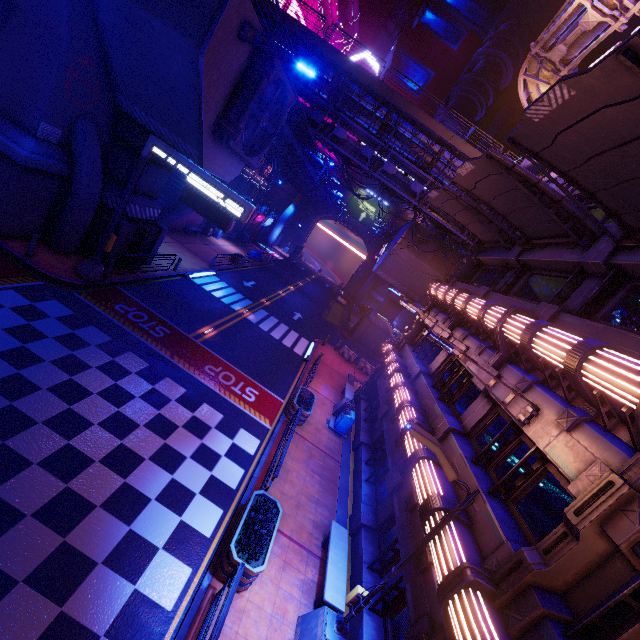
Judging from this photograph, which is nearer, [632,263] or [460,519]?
[460,519]

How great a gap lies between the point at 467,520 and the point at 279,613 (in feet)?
17.0

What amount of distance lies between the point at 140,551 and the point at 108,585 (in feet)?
2.82

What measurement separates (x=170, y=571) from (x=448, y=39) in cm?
8545

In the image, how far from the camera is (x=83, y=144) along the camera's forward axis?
1434cm

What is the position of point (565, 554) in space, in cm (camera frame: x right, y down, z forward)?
(391, 374, 510)

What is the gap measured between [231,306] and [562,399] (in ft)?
66.8

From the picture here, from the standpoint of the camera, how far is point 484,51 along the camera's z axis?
5178 centimetres

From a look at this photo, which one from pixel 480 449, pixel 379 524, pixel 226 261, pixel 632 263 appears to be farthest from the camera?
pixel 226 261

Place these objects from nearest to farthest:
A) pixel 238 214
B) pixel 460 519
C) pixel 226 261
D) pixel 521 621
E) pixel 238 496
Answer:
1. pixel 521 621
2. pixel 460 519
3. pixel 238 496
4. pixel 238 214
5. pixel 226 261

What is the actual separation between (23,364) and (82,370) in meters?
1.51

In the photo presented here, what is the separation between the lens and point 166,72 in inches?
496

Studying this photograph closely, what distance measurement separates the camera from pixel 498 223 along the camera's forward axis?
12992mm

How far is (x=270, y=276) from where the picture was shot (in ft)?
128

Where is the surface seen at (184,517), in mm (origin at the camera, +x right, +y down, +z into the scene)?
(-3698, 5391, 8734)

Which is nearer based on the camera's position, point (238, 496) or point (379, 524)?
point (238, 496)

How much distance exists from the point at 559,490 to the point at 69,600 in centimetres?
1001

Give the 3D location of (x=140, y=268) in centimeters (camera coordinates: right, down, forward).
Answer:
(-1046, -300, 1866)

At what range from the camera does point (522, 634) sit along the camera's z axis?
5062 mm

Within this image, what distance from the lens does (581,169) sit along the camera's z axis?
748 cm

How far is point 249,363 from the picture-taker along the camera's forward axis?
1797 cm

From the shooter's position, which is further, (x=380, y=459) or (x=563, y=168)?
(x=380, y=459)

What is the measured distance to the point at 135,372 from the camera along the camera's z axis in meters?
12.2
